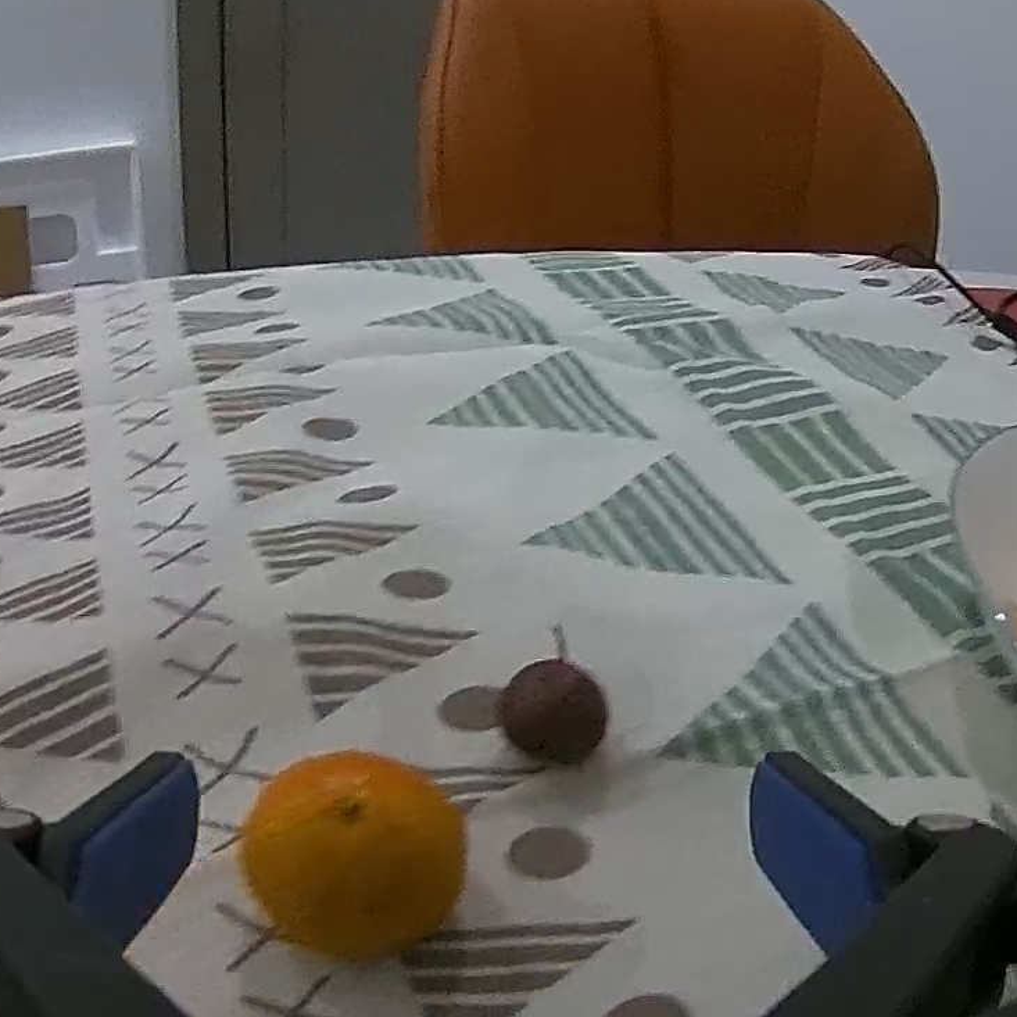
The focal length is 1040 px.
Does the width of the orange at x=354, y=845 fall short of 3 centimeters? True or false?
Answer:
false
To get the orange at x=354, y=845 to the horizontal middle of the wrist-camera image, which way does it need to be moved sideways?
Answer:
right
